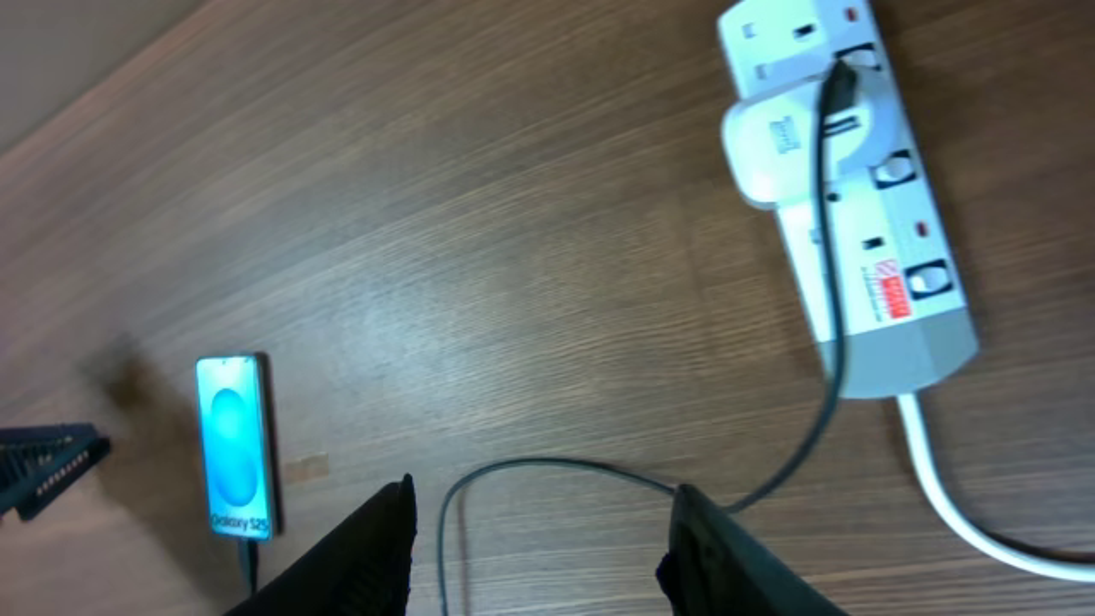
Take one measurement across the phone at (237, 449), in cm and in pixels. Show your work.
True span ≈ 14.3 cm
Opposite edges: (230, 356), (245, 538)
Span in the image = sqrt((245 - 230)^2 + (538 - 356)^2) = 183 px
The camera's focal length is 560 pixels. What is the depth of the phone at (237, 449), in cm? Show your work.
Distance = focal length * true span / span in the image = 560 * 14.3 / 183 = 43.8 cm
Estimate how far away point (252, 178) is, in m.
0.426
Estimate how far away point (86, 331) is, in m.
0.505
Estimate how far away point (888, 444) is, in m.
0.279
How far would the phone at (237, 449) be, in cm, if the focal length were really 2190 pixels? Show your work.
Distance = focal length * true span / span in the image = 2190 * 14.3 / 183 = 171.1 cm
